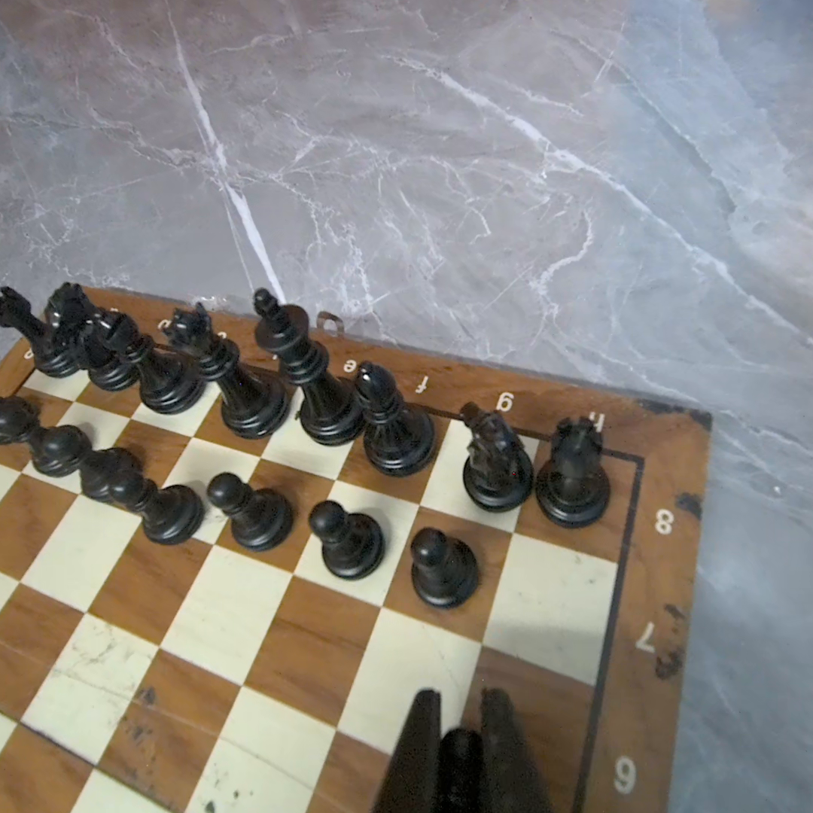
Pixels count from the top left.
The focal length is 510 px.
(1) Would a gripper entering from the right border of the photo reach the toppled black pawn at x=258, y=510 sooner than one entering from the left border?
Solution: no
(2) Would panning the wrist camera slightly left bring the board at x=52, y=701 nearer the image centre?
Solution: yes
